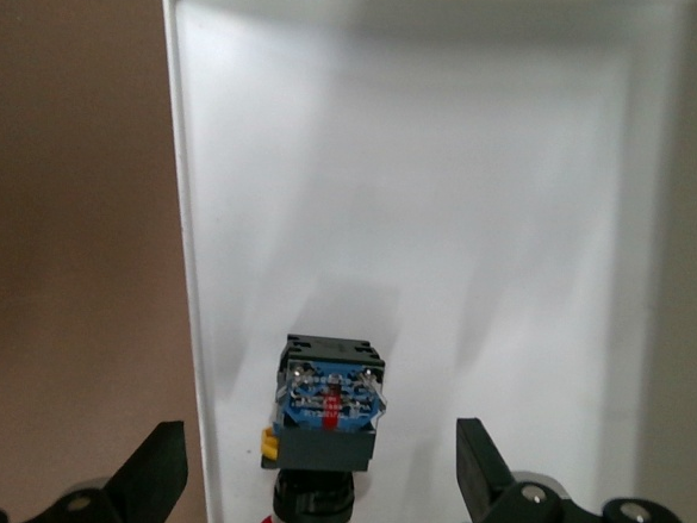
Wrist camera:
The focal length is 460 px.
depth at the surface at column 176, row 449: 142 mm.
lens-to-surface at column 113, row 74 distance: 195 mm.
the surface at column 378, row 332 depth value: 185 mm.
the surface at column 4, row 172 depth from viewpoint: 197 mm.
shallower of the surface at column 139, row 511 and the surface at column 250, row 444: The surface at column 139, row 511.
